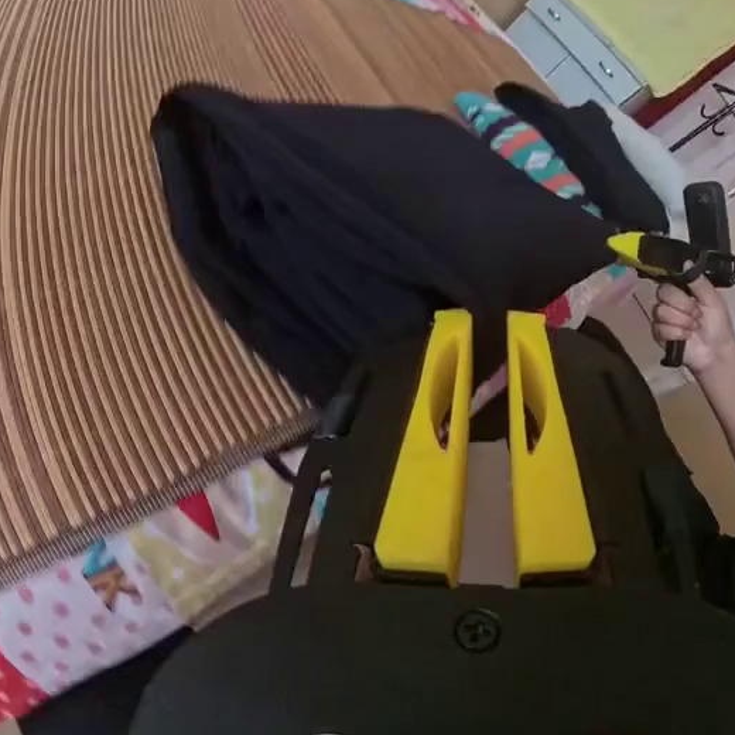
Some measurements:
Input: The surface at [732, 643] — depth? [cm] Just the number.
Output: 3.3
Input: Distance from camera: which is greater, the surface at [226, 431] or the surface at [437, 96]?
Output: surface at [437, 96]
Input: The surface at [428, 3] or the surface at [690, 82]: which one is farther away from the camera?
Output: surface at [690, 82]
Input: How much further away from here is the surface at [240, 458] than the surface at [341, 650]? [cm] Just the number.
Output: 21.3
